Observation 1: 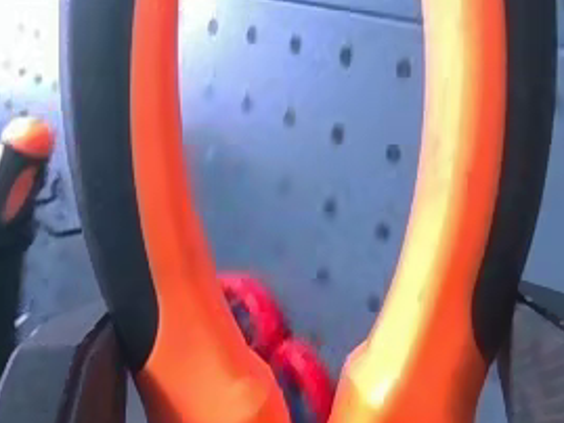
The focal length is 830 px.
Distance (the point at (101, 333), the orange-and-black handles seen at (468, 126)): 44 millimeters
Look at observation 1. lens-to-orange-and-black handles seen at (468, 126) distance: 87 millimeters
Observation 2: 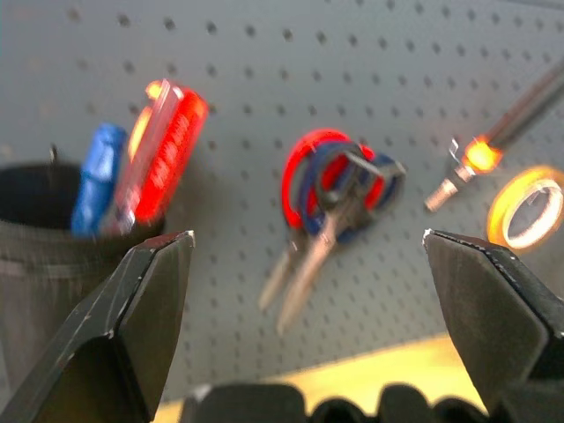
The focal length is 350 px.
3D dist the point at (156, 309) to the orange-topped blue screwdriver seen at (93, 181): 132 millimeters
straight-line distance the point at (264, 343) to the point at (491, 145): 276 millimeters
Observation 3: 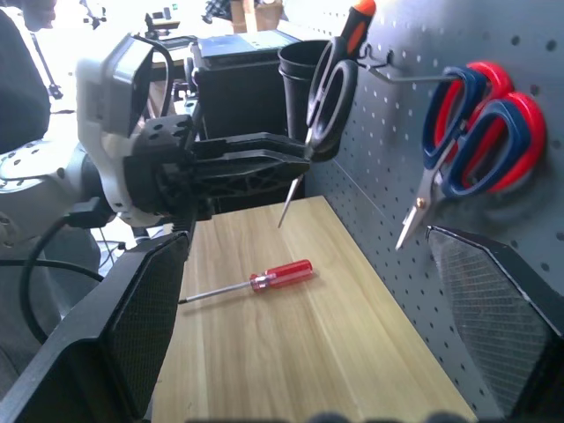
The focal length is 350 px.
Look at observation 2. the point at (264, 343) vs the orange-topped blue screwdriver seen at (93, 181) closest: the orange-topped blue screwdriver seen at (93, 181)
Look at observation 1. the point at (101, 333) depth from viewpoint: 88 millimeters
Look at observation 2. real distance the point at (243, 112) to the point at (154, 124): 90 millimeters
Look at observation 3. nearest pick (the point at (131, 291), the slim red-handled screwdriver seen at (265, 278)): the point at (131, 291)
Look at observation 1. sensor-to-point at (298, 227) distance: 313 millimeters
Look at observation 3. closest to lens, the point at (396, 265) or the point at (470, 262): the point at (470, 262)
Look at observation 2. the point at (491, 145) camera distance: 282 millimeters
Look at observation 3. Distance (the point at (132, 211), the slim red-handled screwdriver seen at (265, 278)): 281 millimeters
